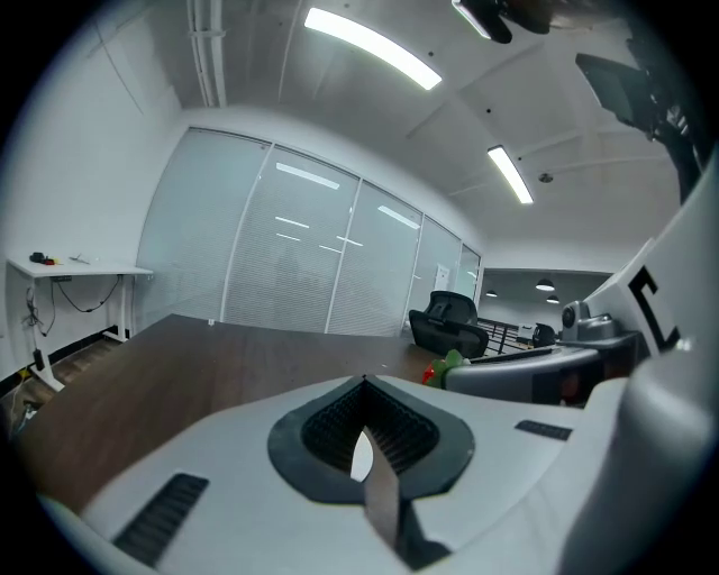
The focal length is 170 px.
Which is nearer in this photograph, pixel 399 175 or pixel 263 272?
pixel 263 272

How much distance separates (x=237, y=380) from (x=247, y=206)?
1.665 m

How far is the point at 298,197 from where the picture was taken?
1.560 metres

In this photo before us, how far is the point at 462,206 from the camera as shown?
2819 millimetres

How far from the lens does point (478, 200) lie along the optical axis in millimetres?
2896

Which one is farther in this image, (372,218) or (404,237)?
(404,237)

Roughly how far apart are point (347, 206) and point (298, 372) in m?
1.804

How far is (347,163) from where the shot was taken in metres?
1.783

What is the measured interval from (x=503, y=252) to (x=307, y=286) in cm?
384.6

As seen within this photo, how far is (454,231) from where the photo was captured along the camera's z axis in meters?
2.650

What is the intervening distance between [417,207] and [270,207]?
1.901 m

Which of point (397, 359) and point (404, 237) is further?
point (404, 237)

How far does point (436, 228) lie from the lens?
8.035 feet

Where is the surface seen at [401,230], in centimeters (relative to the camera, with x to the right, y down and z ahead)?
(53.2, -75.5, 214.7)

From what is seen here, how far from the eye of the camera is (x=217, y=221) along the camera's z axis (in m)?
1.241

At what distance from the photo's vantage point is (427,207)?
2.391 metres

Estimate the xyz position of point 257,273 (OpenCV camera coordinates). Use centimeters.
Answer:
(-98.3, -13.5, 146.2)

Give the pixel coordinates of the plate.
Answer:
[363,455]
